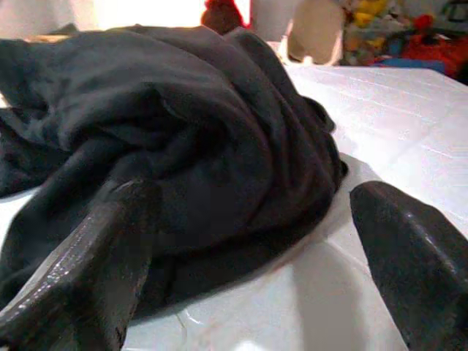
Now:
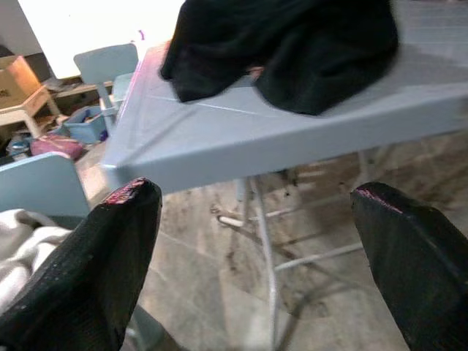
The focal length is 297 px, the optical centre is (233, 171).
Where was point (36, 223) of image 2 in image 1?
out of view
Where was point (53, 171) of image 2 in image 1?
out of view
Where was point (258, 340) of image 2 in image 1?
out of view
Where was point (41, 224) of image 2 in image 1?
out of view
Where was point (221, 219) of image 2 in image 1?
hidden
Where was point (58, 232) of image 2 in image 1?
out of view
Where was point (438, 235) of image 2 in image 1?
on the gripper
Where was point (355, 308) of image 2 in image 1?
out of view
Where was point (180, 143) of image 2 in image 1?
out of view
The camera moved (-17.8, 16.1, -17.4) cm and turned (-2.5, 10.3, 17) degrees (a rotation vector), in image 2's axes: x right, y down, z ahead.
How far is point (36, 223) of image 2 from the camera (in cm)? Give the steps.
Same point in image 1: out of view, so can't triangulate
Depth by eye: about 44.0 cm
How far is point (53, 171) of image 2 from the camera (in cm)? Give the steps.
Same point in image 1: out of view, so can't triangulate
Depth by eye: about 54.2 cm
